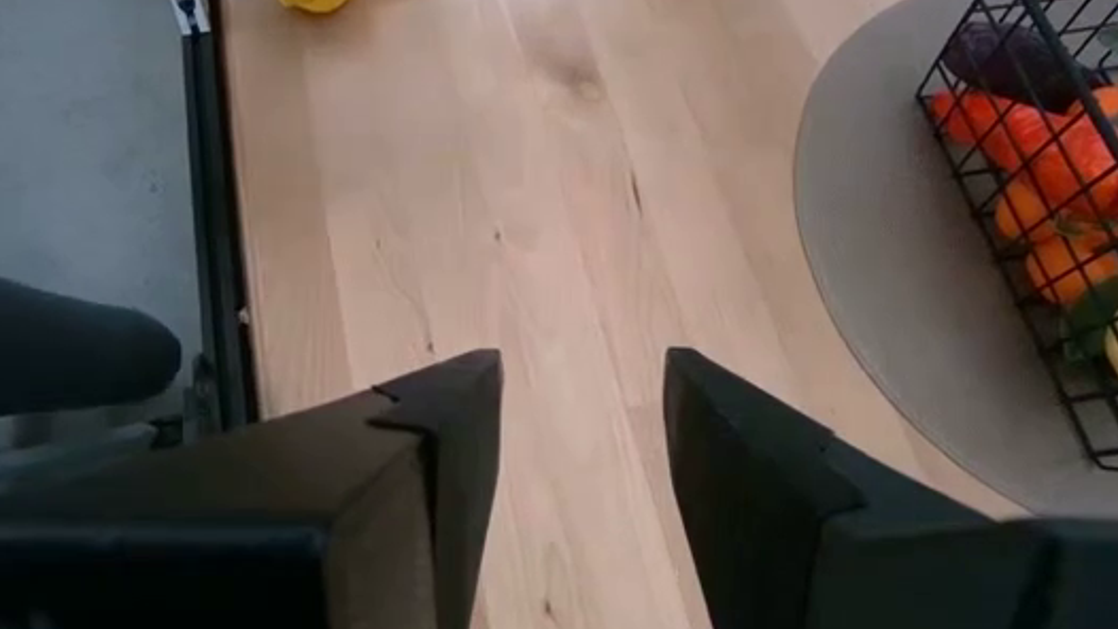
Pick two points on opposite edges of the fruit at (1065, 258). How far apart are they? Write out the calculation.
Actual size ≈ 3.0 cm
Edge pixels: (1052, 238), (1088, 291)
Size in pixels = √((1088 − 1052)² + (291 − 238)²) = 64 px
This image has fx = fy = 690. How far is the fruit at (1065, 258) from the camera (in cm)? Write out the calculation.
Distance from the camera = focal length × actual size ÷ size in pixels = 690 × 3.0 ÷ 64 = 32.3 cm
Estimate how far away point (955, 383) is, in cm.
37.3
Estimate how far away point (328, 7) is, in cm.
45.3
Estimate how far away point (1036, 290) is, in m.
0.381
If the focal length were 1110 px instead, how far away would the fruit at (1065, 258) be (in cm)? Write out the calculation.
Distance from the camera = focal length × actual size ÷ size in pixels = 1110 × 3.0 ÷ 64 = 52.0 cm
